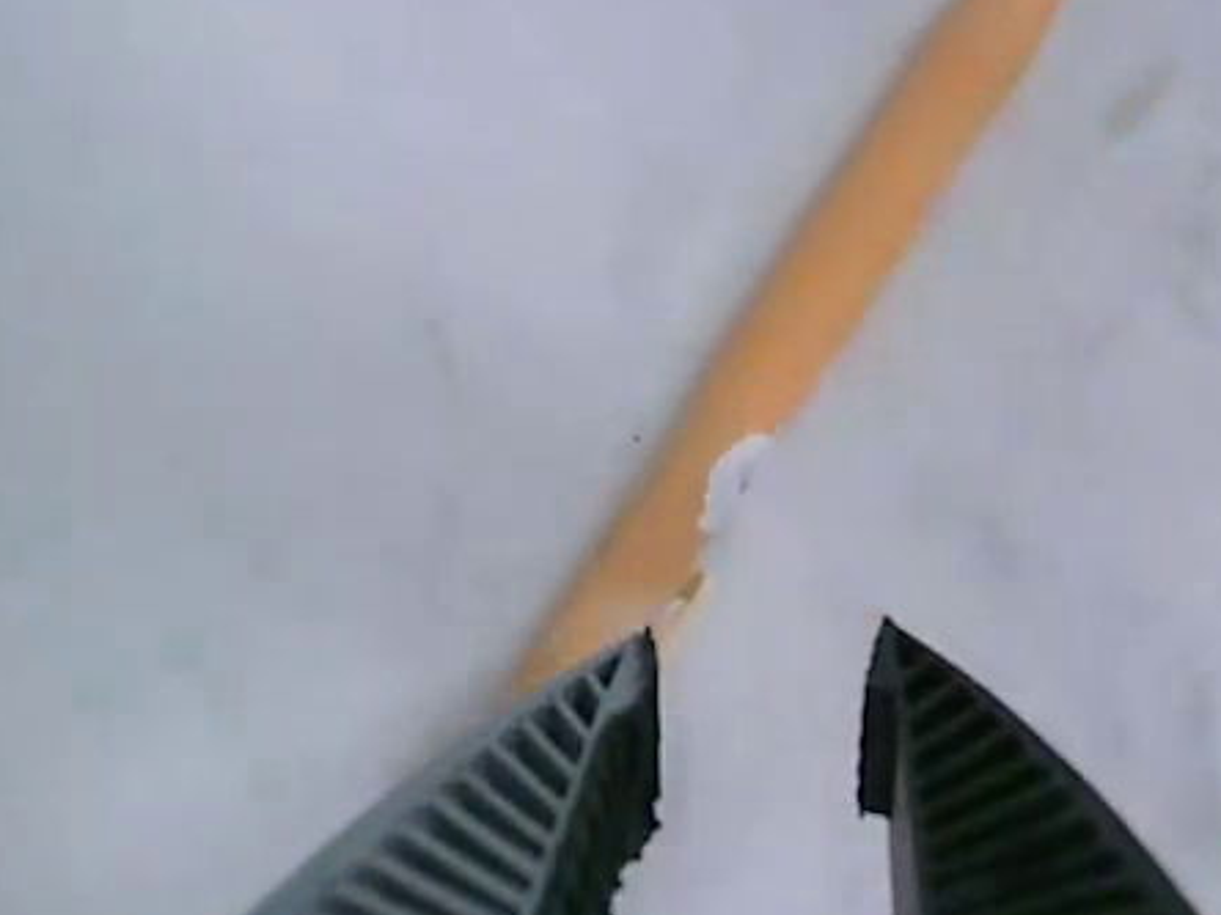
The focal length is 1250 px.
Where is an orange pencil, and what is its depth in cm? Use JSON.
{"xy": [642, 575], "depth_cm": 15.6}
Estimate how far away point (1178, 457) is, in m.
0.150
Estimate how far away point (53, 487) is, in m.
0.156
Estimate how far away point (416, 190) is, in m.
0.149
